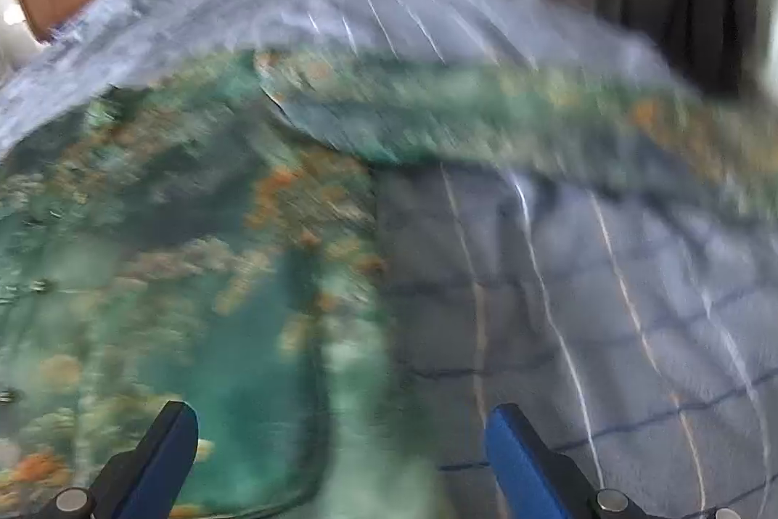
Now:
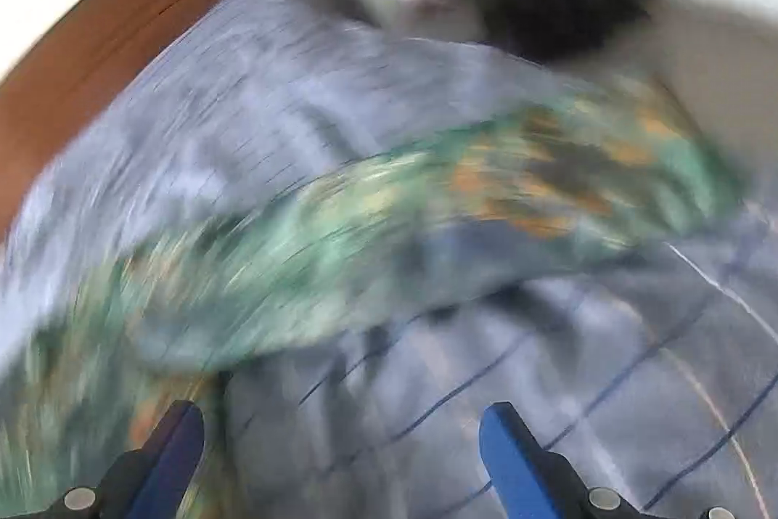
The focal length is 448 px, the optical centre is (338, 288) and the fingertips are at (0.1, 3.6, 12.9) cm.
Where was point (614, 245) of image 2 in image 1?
[743, 211]
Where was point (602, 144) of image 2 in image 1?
[743, 147]
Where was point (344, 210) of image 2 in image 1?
[531, 89]
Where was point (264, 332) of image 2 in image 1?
[448, 140]
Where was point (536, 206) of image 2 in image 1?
[697, 156]
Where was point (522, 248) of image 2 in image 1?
[686, 176]
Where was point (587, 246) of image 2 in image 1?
[727, 201]
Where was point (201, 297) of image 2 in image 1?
[368, 98]
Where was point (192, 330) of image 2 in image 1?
[355, 120]
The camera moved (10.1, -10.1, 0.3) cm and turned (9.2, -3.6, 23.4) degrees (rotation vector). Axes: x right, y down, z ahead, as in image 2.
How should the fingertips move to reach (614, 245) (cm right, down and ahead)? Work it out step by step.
Match in image 1: (743, 211)
Lens distortion: too large to triangulate
Estimated depth ≈ 19.5 cm
Right of the camera ≈ 13.9 cm
Down from the camera ≈ -2.2 cm
From the fingertips = (right, down, depth) - fingertips = (13.9, -2.2, 19.5) - (0.1, 3.6, 12.9) = (13.8, -5.8, 6.6) cm
Between the fingers? no
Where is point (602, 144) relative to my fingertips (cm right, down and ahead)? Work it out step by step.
Match in image 1: (743, 147)
Lens distortion: too large to triangulate
Estimated depth ≈ 21.9 cm
Right of the camera ≈ 15.4 cm
Down from the camera ≈ -8.4 cm
From the fingertips = (right, down, depth) - fingertips = (15.4, -8.4, 21.9) - (0.1, 3.6, 12.9) = (15.3, -12.0, 9.0) cm
Between the fingers? no
